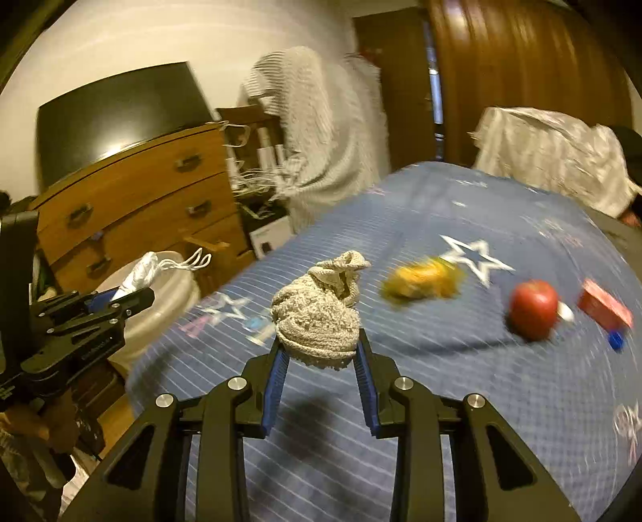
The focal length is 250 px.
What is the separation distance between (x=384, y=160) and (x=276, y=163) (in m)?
1.197

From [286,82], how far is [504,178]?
51.32 inches

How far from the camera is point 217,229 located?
94.4cm

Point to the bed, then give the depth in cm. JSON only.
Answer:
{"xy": [495, 368], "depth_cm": 19.0}

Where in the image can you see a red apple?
[532,308]

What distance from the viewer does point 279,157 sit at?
125.0 cm

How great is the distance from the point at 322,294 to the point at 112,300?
0.517 feet

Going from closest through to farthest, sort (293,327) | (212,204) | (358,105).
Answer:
(293,327)
(212,204)
(358,105)

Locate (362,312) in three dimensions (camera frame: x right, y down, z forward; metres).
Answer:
(0.049, 0.045, 0.289)

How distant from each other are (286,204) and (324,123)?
548 mm

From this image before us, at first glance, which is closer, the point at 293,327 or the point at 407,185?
the point at 293,327

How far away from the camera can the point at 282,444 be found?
0.529ft

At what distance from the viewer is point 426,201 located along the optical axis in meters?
0.589

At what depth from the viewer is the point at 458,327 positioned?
0.246m

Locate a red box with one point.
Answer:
(604, 308)

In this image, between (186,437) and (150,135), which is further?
(150,135)

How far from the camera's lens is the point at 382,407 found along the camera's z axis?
0.070m

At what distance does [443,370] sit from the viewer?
0.668 ft

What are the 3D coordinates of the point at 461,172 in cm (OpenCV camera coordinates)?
(60.7, -43.6, 87.5)

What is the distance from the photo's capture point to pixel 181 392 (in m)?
0.199
